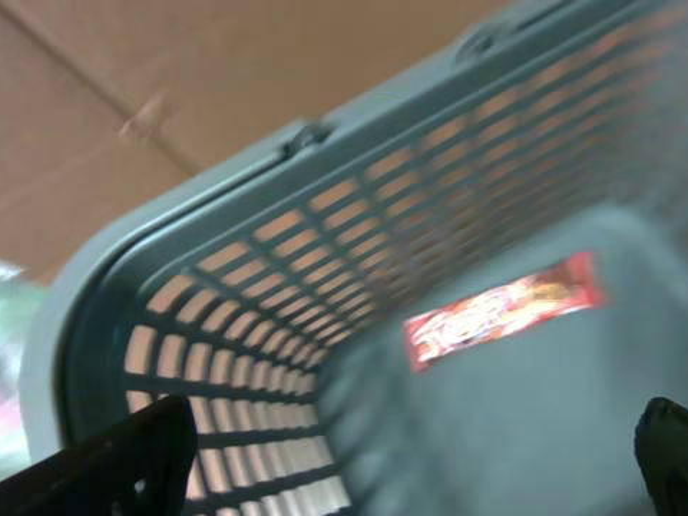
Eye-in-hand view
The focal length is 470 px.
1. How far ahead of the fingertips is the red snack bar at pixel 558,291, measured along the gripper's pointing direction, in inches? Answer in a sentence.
The approach depth from the fingertips to the red snack bar at pixel 558,291 is about 11.6 inches.
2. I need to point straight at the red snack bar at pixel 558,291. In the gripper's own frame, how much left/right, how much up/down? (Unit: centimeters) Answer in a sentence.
It's 13.1 centimeters right and 13.9 centimeters down in the gripper's frame.
